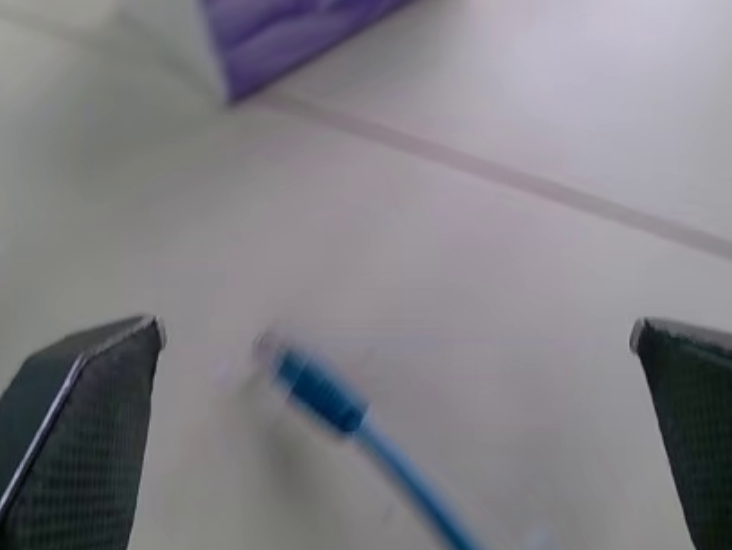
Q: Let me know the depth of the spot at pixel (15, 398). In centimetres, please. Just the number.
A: 6.7
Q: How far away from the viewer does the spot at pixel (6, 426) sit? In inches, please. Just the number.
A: 2.5
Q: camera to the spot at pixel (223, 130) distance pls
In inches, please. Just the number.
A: 10.1
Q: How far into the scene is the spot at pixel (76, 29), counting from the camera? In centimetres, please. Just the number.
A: 30.7
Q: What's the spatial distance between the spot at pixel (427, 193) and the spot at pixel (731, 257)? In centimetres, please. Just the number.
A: 8.8
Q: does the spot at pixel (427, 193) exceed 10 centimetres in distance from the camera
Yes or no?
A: yes
